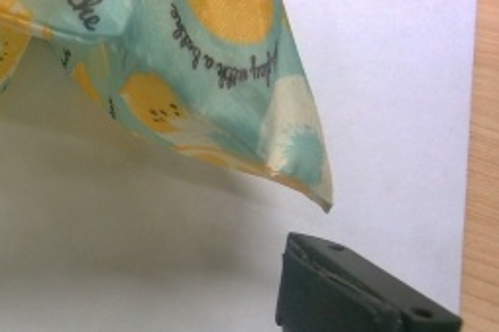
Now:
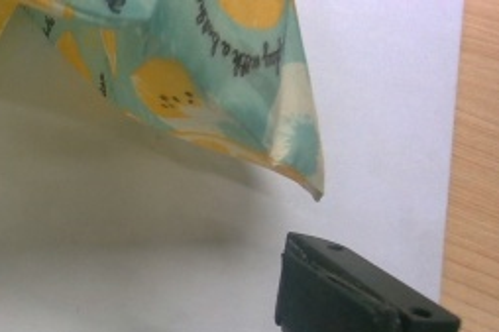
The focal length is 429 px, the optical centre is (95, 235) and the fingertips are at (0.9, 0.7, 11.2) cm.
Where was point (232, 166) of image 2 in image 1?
[237, 180]
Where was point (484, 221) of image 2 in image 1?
out of view
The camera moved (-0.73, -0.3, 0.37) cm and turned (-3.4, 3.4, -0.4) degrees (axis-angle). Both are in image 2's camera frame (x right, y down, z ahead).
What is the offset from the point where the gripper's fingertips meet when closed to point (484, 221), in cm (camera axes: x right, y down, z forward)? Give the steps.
In image 1: out of view, so can't triangulate
Depth by eye ≈ 18.9 cm
Right of the camera ≈ 17.3 cm
Down from the camera ≈ -0.6 cm
Offset = (right, down, depth) - fingertips = (17.3, -0.6, 18.9) - (0.9, 0.7, 11.2) = (16.4, -1.3, 7.7) cm
Is that point where the fingertips would close? no
